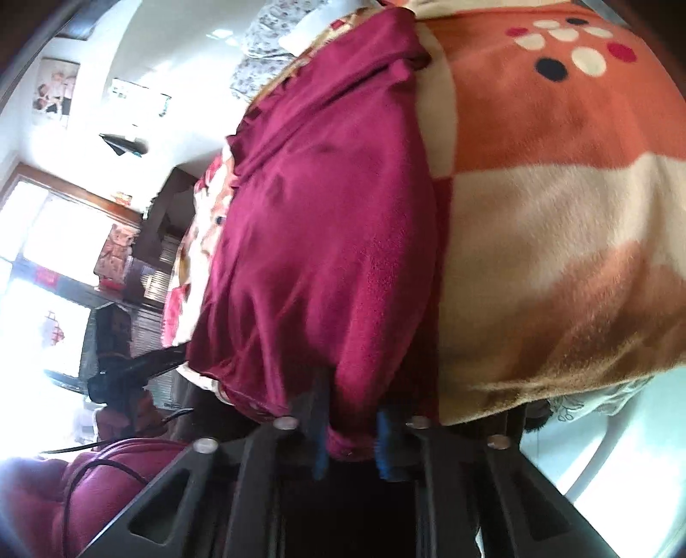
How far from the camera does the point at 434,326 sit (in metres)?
0.108

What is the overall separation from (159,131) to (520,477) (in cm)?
218.0

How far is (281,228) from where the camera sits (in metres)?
0.200

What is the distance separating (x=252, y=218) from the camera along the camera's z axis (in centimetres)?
26.6

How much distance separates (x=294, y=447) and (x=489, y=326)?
82 mm

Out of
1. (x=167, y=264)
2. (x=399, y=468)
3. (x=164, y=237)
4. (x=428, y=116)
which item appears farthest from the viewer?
(x=164, y=237)

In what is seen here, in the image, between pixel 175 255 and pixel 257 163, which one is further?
pixel 175 255

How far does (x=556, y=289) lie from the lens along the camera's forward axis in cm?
7.6

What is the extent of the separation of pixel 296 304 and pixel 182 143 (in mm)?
2014

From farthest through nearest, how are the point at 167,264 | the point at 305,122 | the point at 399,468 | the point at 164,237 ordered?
the point at 164,237, the point at 167,264, the point at 305,122, the point at 399,468

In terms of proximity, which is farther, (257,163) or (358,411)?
(257,163)

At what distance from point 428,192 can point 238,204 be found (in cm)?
33.4

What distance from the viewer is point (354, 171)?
0.513 ft

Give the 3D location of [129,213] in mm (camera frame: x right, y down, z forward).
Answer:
(-2075, -884, 1809)

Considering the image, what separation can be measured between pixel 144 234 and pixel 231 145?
1.448 m

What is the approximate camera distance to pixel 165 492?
0.148 ft

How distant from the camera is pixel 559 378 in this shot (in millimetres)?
70

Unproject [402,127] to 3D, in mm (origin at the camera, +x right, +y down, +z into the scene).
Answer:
(35, -106, 131)

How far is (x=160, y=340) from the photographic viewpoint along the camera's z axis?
209.0 cm

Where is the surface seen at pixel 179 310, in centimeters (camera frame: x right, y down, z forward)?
(-32.7, 1.1, 45.1)

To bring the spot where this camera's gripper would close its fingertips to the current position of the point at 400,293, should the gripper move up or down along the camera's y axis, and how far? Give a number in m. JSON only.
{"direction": "up", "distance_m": 0.041}

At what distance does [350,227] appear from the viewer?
13.9 cm

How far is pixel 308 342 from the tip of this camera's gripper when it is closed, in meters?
0.028

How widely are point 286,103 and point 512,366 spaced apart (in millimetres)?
427

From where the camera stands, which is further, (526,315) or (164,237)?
(164,237)

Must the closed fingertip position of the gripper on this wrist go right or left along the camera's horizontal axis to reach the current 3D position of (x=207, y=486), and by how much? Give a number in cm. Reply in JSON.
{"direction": "left", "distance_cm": 3.7}

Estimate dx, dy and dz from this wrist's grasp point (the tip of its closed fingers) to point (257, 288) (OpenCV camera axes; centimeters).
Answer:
(-5.9, -4.7, 4.0)
